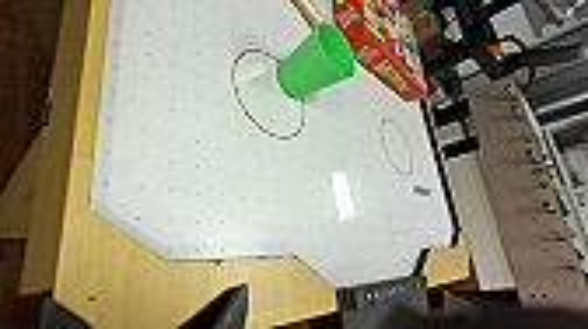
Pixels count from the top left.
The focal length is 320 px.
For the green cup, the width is 6 cm.
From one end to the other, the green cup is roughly 11 cm.
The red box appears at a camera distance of 62 cm.
